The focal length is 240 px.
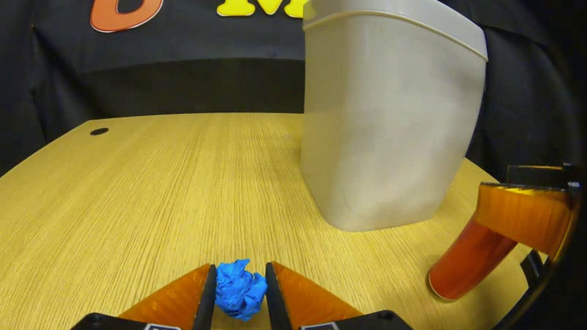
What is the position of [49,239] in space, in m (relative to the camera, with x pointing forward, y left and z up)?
(0.145, 0.277, -0.101)

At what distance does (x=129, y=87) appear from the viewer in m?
0.48

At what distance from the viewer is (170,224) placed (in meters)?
0.22

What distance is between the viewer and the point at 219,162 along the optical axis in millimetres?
362

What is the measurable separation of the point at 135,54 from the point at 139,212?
501mm

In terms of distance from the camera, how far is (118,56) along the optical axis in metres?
0.43

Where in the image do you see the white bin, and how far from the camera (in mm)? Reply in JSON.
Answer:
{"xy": [388, 116], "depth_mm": 172}

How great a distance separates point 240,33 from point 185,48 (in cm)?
14.6

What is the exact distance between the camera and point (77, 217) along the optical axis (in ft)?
0.62

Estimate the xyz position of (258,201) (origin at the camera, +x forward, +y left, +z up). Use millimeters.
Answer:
(285, 42, -52)

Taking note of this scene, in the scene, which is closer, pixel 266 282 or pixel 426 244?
pixel 266 282

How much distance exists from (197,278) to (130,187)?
256 millimetres

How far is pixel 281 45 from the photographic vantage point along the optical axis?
1.731 feet

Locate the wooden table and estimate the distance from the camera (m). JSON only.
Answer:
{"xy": [122, 196], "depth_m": 0.246}

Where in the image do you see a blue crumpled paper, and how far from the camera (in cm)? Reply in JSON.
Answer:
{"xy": [239, 291], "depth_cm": 9.3}

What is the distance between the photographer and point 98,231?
0.18m

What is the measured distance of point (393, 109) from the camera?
0.17 metres

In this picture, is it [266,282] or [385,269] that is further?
[385,269]

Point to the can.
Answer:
[458, 262]

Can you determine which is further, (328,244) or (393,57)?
(328,244)

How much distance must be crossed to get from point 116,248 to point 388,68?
0.30 metres
